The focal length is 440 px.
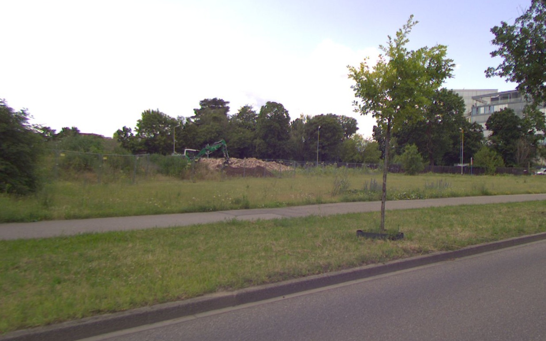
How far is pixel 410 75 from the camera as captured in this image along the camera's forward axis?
8608 millimetres

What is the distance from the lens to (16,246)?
7707 mm

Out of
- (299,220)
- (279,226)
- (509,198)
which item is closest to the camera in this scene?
(279,226)

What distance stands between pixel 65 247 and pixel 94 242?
0.47m

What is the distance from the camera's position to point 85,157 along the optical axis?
30161 millimetres

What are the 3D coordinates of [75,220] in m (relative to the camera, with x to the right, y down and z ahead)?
(-4.86, 1.20, 11.23)

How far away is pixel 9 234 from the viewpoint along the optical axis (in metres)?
9.17

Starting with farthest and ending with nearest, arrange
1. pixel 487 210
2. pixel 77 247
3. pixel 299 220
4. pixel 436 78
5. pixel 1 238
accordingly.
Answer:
pixel 487 210, pixel 299 220, pixel 436 78, pixel 1 238, pixel 77 247

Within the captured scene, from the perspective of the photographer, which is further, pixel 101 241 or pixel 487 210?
pixel 487 210

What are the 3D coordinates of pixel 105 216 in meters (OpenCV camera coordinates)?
(-4.43, 1.20, 12.06)

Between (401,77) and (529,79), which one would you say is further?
(529,79)

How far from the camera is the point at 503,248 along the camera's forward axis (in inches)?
336

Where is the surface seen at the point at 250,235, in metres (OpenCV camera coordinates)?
(-0.44, 1.28, 8.99)

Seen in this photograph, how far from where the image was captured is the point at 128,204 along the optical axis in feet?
48.5

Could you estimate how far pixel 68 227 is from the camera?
10.1m

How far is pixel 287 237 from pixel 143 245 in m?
2.67

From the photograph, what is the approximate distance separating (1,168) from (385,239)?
12.4m

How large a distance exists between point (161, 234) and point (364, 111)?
4.82 metres

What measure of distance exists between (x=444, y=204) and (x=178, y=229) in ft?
38.7

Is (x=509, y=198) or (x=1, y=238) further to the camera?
(x=509, y=198)

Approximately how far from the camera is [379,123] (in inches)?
343

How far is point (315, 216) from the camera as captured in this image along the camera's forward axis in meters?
12.1

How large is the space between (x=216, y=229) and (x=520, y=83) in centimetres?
1209
